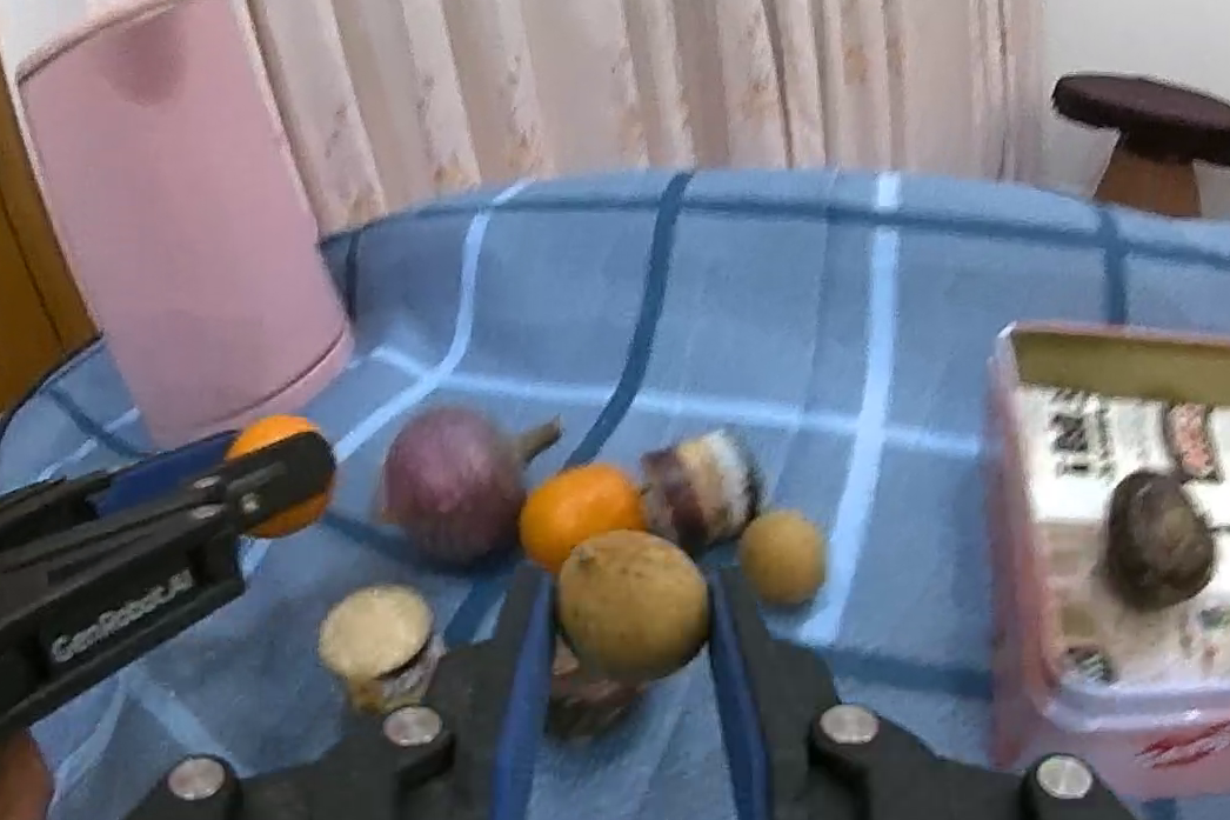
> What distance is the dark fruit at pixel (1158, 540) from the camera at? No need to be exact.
16cm
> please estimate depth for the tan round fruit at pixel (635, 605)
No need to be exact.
11cm
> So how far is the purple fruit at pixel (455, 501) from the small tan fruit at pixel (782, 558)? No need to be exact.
10cm
